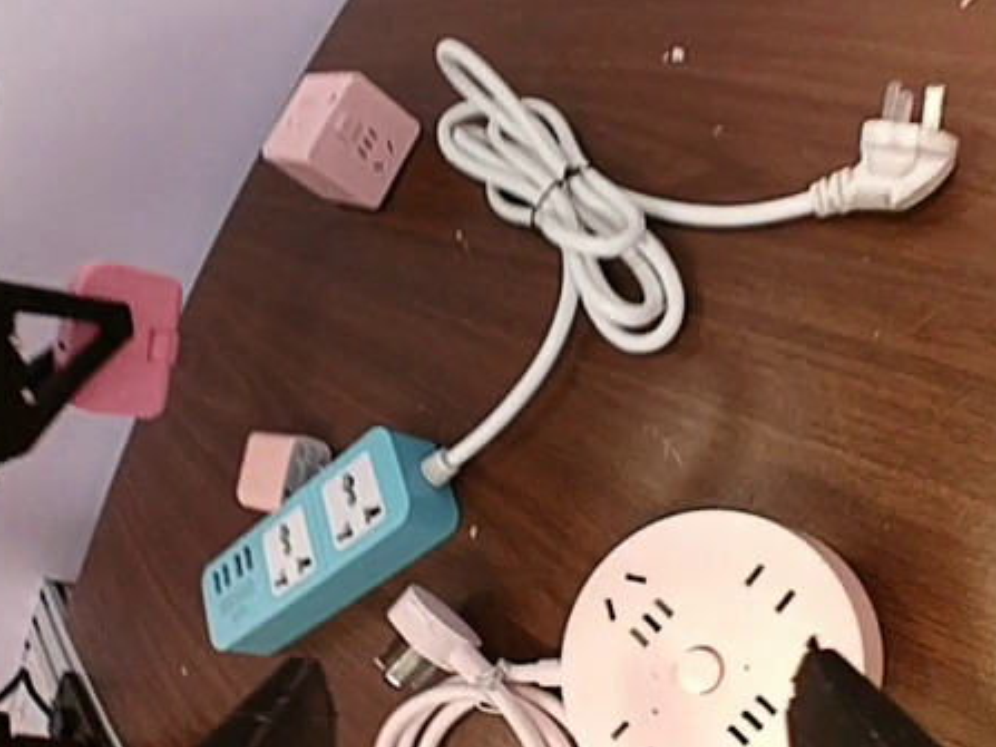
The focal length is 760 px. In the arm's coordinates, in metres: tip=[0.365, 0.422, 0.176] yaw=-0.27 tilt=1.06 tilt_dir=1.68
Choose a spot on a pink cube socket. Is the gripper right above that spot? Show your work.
Pink cube socket: at (344, 139)
Going straight down, the gripper lands at: (844, 678)
Gap right in the picture ~ -0.207 m
Gap up in the picture ~ 0.284 m
Picture right, in the arm's axes = (cos(yaw), sin(yaw)) = (cos(-0.27), sin(-0.27)) = (0.964, -0.267)
Picture up, in the arm's axes = (-sin(yaw), cos(yaw)) = (0.267, 0.964)
Move = gap right * picture right + gap up * picture up = -0.207 * (0.964, -0.267) + 0.284 * (0.267, 0.964) = (-0.124, 0.329) m
Target = tip + move = (0.365, 0.422) + (-0.124, 0.329) = (0.241, 0.751) m
Distance to move = sqrt((-0.124)**2 + 0.329**2) = 0.352 m
Lined up (within 0.02 m)? 0.352 >= 0.02, so no
